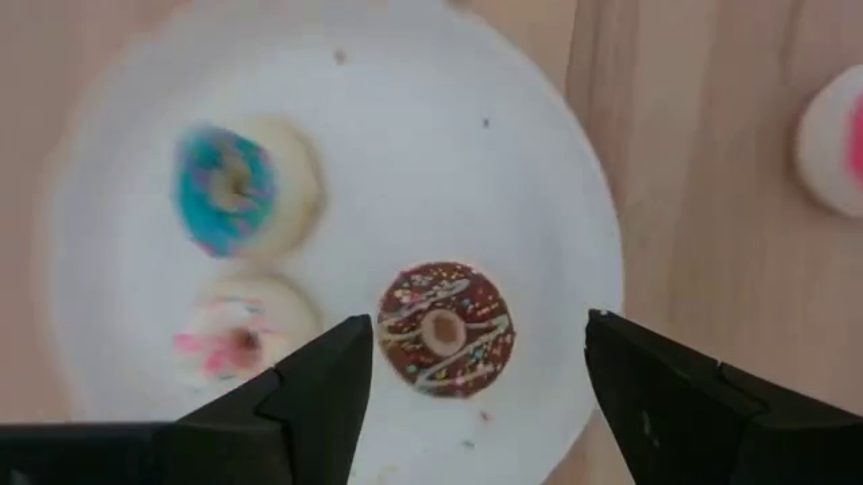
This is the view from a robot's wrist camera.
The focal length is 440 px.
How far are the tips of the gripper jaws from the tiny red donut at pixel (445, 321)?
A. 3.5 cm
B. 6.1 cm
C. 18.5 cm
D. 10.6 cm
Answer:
A
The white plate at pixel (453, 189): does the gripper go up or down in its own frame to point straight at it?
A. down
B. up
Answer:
B
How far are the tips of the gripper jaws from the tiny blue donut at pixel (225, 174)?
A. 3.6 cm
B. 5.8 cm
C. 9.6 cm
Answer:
C
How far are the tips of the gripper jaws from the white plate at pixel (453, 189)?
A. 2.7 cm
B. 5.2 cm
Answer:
B
